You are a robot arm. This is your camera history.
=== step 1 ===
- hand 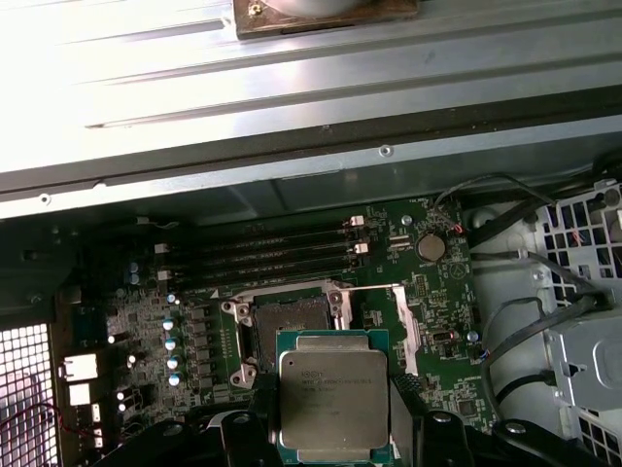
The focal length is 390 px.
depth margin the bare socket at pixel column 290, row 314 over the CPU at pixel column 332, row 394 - 14.2 cm
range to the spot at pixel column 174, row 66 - 31.9 cm
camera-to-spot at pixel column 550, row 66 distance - 31.0 cm
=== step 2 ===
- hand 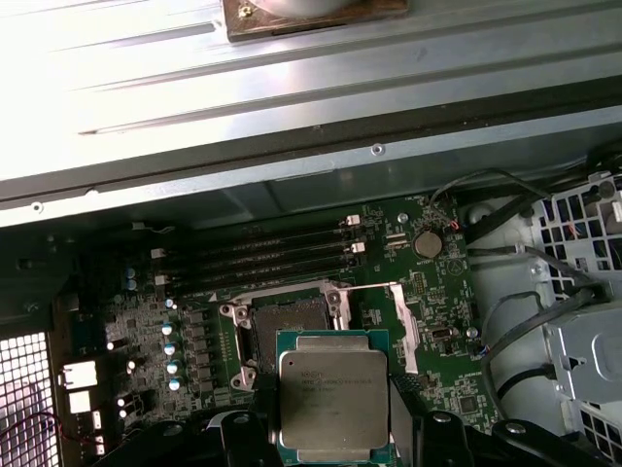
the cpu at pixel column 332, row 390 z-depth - 15.0 cm
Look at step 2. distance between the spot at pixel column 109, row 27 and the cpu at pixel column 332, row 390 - 34.5 cm
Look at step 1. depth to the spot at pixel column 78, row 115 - 31.7 cm
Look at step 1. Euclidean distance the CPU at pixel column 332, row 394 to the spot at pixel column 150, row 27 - 32.9 cm
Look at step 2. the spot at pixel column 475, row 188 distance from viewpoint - 30.6 cm
